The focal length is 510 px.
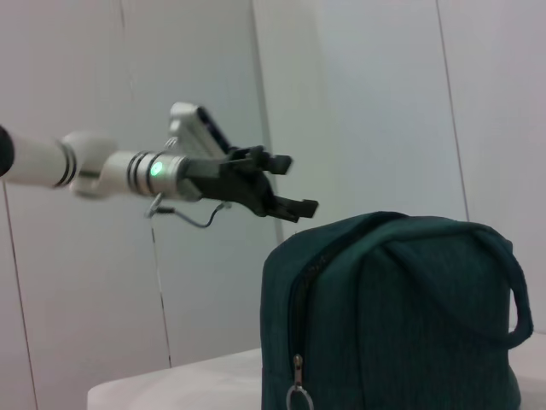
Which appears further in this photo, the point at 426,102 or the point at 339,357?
the point at 426,102

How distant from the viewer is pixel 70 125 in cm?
139.6

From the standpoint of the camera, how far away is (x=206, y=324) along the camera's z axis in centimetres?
142.2

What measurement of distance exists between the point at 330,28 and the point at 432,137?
14.37 inches

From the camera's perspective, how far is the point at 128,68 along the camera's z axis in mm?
1437

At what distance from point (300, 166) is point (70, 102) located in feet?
2.165

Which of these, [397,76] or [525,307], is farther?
[397,76]

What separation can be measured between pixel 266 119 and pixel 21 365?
90.4 cm

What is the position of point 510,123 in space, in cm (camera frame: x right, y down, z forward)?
(29.5, -10.6, 66.4)

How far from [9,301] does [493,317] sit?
4.233ft

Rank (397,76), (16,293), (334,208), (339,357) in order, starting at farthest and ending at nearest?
(16,293) → (334,208) → (397,76) → (339,357)

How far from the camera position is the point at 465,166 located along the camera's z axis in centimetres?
74.6

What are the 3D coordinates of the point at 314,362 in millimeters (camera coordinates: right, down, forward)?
(25, 108, 359)

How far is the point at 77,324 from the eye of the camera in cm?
136.6

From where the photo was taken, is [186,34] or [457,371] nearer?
[457,371]

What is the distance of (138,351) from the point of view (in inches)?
54.81

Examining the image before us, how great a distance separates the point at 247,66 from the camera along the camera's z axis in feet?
4.858

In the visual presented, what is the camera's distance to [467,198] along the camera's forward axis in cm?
75.2

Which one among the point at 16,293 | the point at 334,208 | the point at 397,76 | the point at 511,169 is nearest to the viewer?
the point at 511,169

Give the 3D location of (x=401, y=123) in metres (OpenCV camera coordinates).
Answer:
(0.204, -0.139, 0.863)

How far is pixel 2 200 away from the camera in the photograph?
1.343m

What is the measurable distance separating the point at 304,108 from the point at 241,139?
1.076 feet

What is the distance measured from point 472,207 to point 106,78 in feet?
3.512
